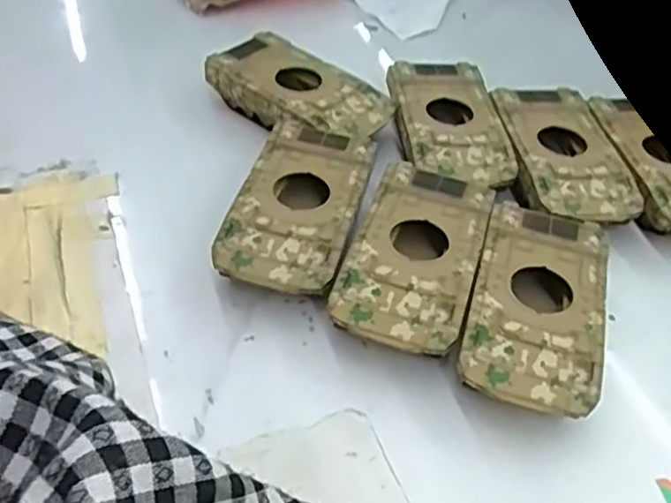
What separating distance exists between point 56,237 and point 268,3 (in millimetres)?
245

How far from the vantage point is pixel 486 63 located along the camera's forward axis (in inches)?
19.07

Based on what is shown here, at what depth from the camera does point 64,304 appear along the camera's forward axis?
278 millimetres

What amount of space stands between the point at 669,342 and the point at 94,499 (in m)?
0.254

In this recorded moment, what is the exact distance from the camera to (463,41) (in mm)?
479

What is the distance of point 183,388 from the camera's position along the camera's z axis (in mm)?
257

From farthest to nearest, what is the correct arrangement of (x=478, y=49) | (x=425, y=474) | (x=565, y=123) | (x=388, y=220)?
(x=478, y=49)
(x=565, y=123)
(x=388, y=220)
(x=425, y=474)

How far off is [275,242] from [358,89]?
0.122m

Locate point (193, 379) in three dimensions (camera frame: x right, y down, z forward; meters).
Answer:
(-0.052, 0.047, 0.260)

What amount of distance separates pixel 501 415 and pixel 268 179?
138 mm

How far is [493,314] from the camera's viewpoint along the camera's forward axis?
266 millimetres

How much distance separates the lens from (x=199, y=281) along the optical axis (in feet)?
0.960

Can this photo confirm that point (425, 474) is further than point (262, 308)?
No

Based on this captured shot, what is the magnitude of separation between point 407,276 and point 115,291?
11.8cm

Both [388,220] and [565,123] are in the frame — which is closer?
[388,220]

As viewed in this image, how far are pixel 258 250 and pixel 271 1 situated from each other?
25.4 centimetres

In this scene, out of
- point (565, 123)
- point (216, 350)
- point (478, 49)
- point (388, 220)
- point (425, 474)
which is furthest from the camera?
point (478, 49)

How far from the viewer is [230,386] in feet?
0.858

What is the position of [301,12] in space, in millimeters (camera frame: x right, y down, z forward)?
(-24, -166, 494)

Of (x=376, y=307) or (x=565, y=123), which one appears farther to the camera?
(x=565, y=123)

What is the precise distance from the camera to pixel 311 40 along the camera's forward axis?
51.1 cm

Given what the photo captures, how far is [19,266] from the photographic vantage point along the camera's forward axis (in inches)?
11.39

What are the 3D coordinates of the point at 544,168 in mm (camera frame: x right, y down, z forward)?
(98, -39, 333)
